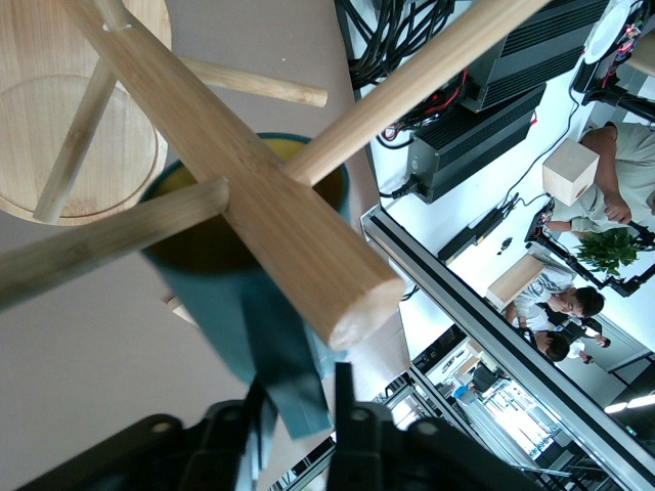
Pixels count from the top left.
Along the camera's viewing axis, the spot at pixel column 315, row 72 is 40.3 centimeters out.
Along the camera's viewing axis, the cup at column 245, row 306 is 11.4 centimeters out.
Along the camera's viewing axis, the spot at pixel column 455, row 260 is 114.5 centimeters out.
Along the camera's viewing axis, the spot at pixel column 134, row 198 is 35.6 centimeters out.
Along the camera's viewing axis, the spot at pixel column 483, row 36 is 9.0 centimeters out.
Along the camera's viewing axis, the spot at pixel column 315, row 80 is 41.0 centimeters out.
